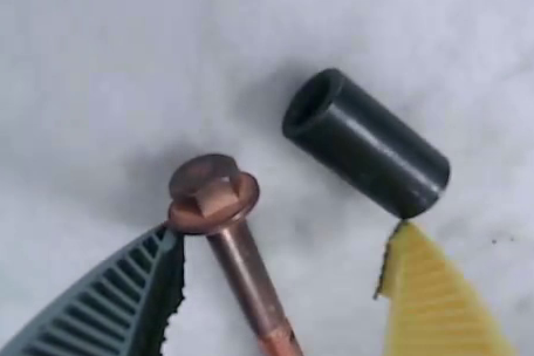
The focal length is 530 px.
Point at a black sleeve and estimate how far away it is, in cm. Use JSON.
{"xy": [365, 161], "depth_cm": 11.5}
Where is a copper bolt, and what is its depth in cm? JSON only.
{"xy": [237, 259], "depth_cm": 11.9}
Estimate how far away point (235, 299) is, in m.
0.130
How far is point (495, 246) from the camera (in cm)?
14.4
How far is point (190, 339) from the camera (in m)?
0.145
